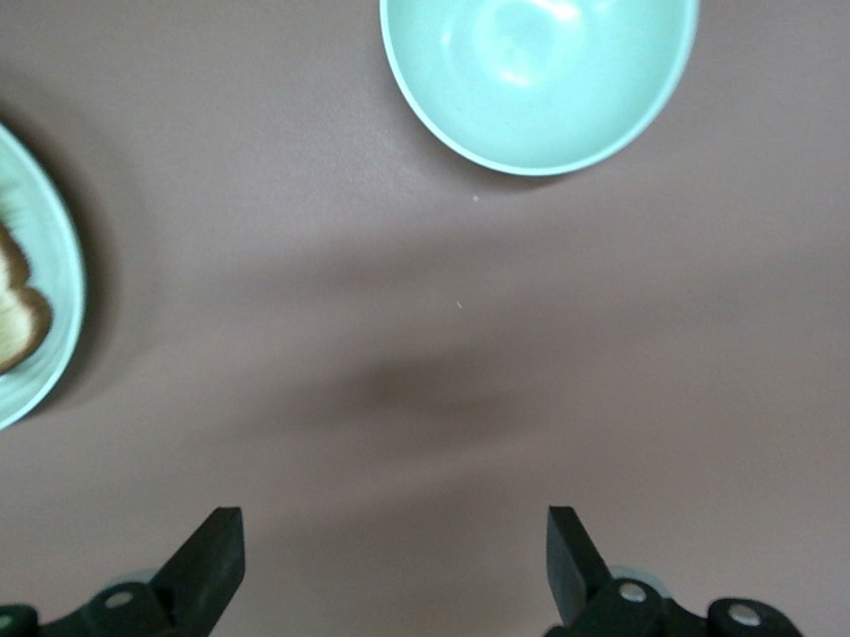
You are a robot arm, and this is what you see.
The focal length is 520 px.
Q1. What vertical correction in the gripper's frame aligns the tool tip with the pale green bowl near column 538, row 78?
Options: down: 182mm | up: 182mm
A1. up: 182mm

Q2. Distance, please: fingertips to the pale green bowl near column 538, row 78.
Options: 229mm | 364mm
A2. 229mm

